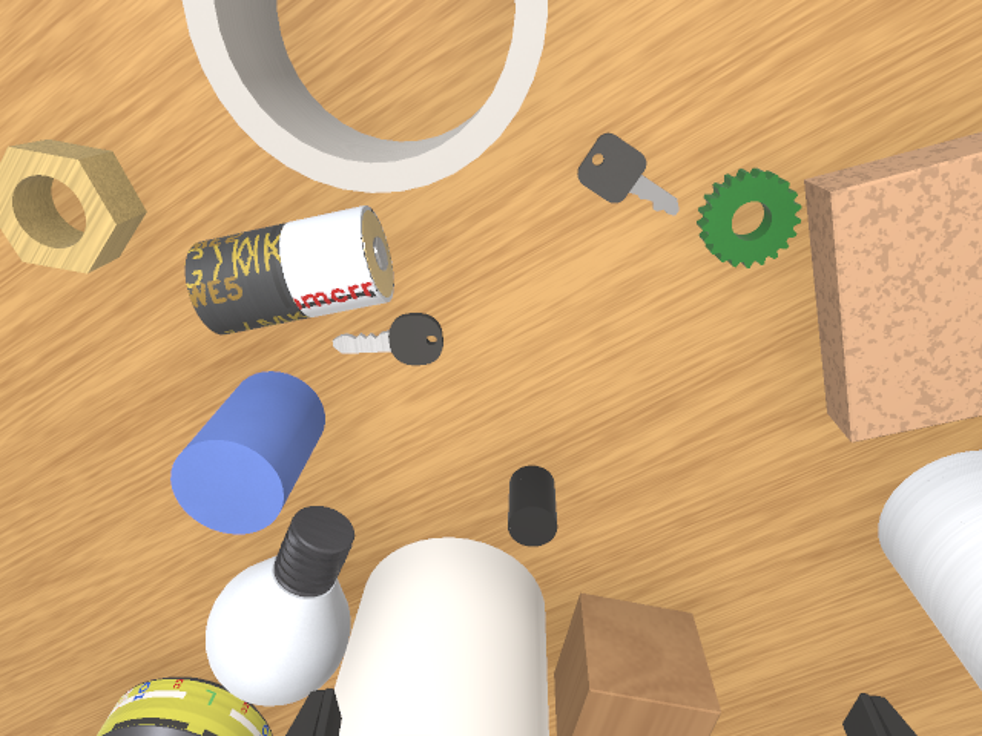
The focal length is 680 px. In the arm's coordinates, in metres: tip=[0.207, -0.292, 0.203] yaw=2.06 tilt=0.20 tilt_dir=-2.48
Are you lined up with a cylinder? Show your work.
Cylinder: pixel (249, 454)
Where the gripper would land: (557, 353)
Offset right in the image ≈ -0.103 m
Offset up in the image ≈ -0.014 m
Image right, in the arm's axes = (cos(yaw), sin(yaw)) = (cos(2.06), sin(2.06)) = (-0.470, 0.883)
Image up, in the arm's axes = (-sin(yaw), cos(yaw)) = (-0.883, -0.470)
Move = offset right * image right + offset up * image up = -0.103 * (-0.470, 0.883) + (-0.014) * (-0.883, -0.470) = (0.061, -0.084) m
Target = tip + move = (0.207, -0.292) + (0.061, -0.084) = (0.268, -0.376) m
Length of the move = sqrt(0.061^2 + (-0.084)^2) = 0.104 m
Lined up (within 0.02 m)? 0.104 >= 0.02, so no
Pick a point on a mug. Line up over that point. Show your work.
Mug: pixel (447, 646)
Where the gripper would land: (557, 353)
Offset right in the image ≈ -0.039 m
Offset up in the image ≈ -0.089 m
Image right, in the arm's axes = (cos(yaw), sin(yaw)) = (cos(2.06), sin(2.06)) = (-0.470, 0.883)
Image up, in the arm's axes = (-sin(yaw), cos(yaw)) = (-0.883, -0.470)
Move = offset right * image right + offset up * image up = -0.039 * (-0.470, 0.883) + (-0.089) * (-0.883, -0.470) = (0.097, 0.007) m
Target = tip + move = (0.207, -0.292) + (0.097, 0.007) = (0.304, -0.285) m
Length of the move = sqrt(0.097^2 + 0.007^2) = 0.097 m
Lined up before moving (within 0.02 m)? 0.097 >= 0.02, so no
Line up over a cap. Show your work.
Cap: pixel (531, 506)
Where the gripper would land: (557, 353)
Offset right in the image ≈ -0.010 m
Offset up in the image ≈ -0.050 m
Image right, in the arm's axes = (cos(yaw), sin(yaw)) = (cos(2.06), sin(2.06)) = (-0.470, 0.883)
Image up, in the arm's axes = (-sin(yaw), cos(yaw)) = (-0.883, -0.470)
Move = offset right * image right + offset up * image up = -0.010 * (-0.470, 0.883) + (-0.050) * (-0.883, -0.470) = (0.049, 0.015) m
Target = tip + move = (0.207, -0.292) + (0.049, 0.015) = (0.256, -0.277) m
Length of the move = sqrt(0.049^2 + 0.015^2) = 0.051 m
Lined up before moving (within 0.02 m)? 0.051 >= 0.02, so no
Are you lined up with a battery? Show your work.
Battery: pixel (290, 272)
Where the gripper would land: (557, 353)
Offset right in the image ≈ -0.088 m
Offset up in the image ≈ 0.042 m
Image right, in the arm's axes = (cos(yaw), sin(yaw)) = (cos(2.06), sin(2.06)) = (-0.470, 0.883)
Image up, in the arm's axes = (-sin(yaw), cos(yaw)) = (-0.883, -0.470)
Move = offset right * image right + offset up * image up = -0.088 * (-0.470, 0.883) + 0.042 * (-0.883, -0.470) = (0.004, -0.097) m
Target = tip + move = (0.207, -0.292) + (0.004, -0.097) = (0.211, -0.389) m
Length of the move = sqrt(0.004^2 + (-0.097)^2) = 0.097 m
Lined up (within 0.02 m)? 0.097 >= 0.02, so no
